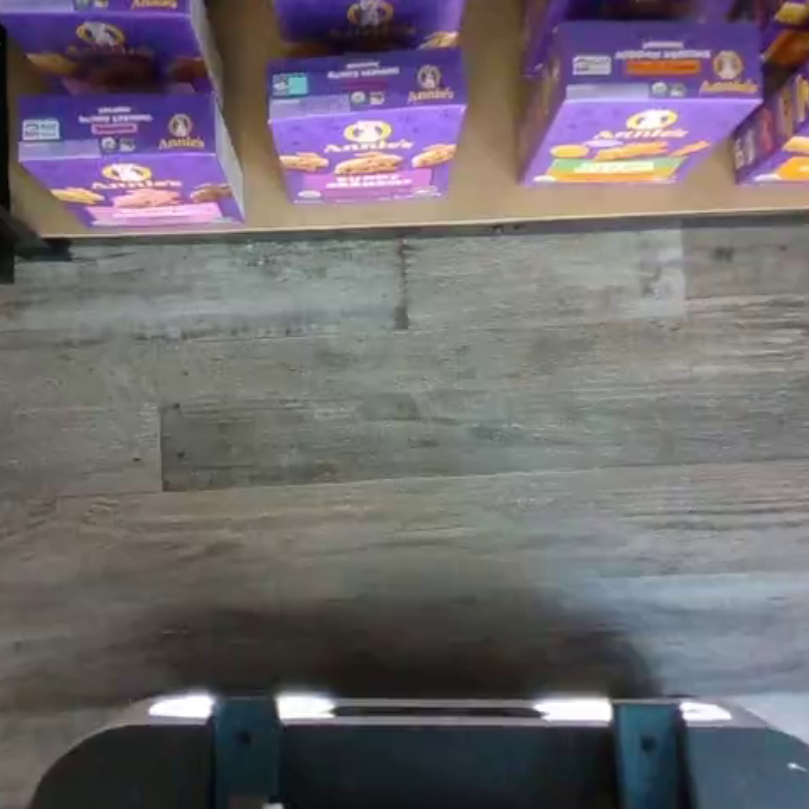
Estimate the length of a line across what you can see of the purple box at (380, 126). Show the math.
Real size ≈ 13.6 cm
Opposite edges: (274, 134), (462, 121)
Apparent size = √((462 - 274)² + (134 - 121)²) = 188 px
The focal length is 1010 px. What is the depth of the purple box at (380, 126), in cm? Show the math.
Depth = focal length × real size / apparent size = 1010 × 13.6 / 188 = 73.1 cm
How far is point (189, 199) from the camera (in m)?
0.814
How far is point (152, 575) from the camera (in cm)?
95.1
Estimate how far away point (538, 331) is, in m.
0.964
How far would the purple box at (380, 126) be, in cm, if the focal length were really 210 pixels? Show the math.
Depth = focal length × real size / apparent size = 210 × 13.6 / 188 = 15.2 cm
